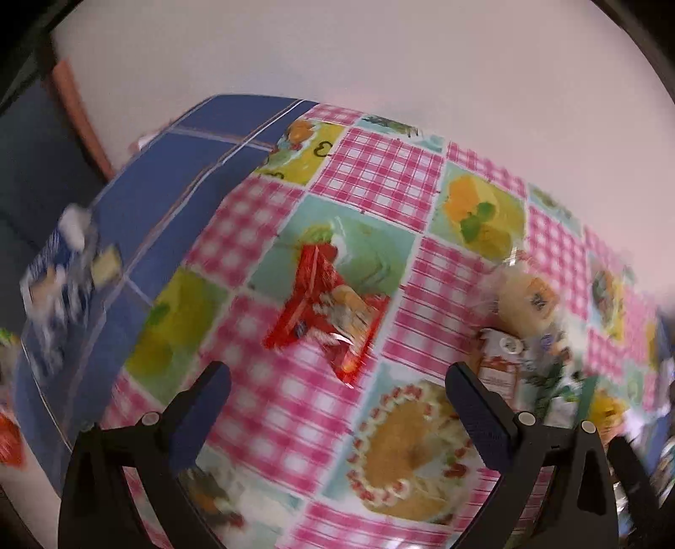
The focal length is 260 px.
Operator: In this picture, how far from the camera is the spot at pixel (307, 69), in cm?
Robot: Around 27.8 centimeters.
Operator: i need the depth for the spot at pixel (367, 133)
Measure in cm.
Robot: Around 27.9 centimeters.
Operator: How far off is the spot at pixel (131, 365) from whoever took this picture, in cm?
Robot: Around 16.9 centimeters.
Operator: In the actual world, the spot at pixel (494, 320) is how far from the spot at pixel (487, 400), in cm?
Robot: Around 15.5 centimeters.
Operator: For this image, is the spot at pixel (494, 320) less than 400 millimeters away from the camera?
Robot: Yes.
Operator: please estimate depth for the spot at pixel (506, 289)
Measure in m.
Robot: Around 0.180 meters.
